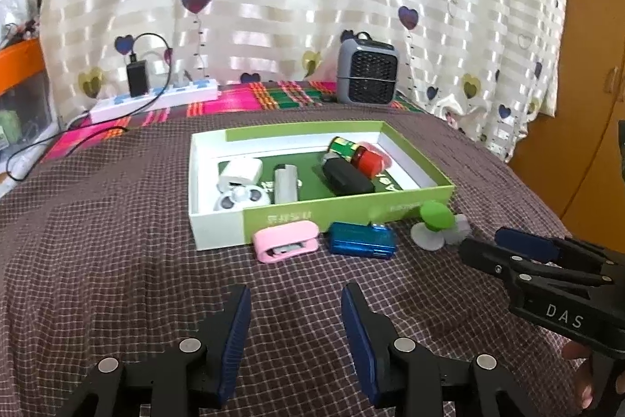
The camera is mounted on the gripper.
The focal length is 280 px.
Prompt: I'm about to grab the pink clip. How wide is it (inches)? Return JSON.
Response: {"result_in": 1.0}

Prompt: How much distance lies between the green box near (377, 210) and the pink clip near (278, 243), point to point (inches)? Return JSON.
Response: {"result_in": 3.6}

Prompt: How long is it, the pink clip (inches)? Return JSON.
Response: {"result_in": 1.9}

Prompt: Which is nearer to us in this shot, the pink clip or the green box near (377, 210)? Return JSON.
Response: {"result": "pink clip"}

